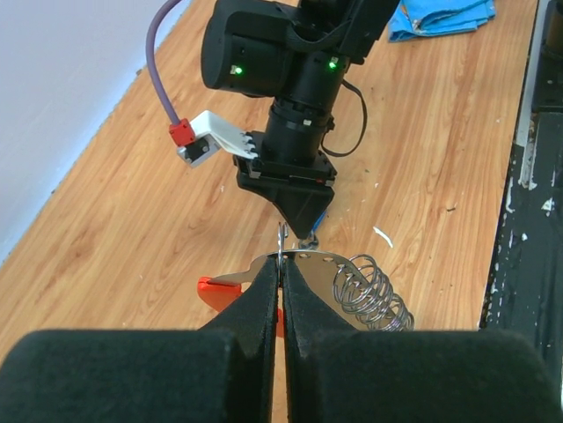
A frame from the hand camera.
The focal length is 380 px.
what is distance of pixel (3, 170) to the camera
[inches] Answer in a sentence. From the look of it, pixel (3, 170) is 25.0 inches from the camera.
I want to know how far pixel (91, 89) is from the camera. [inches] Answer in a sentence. Looking through the camera, pixel (91, 89) is about 29.5 inches away.
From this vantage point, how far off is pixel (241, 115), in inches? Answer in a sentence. From the viewpoint of this photo, pixel (241, 115) is 24.5 inches away.
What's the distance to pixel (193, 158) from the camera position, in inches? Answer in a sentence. Pixel (193, 158) lies at roughly 14.2 inches from the camera.
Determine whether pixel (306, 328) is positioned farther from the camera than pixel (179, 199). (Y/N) N
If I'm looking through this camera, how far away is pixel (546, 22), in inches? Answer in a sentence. The distance from the camera to pixel (546, 22) is 19.7 inches.
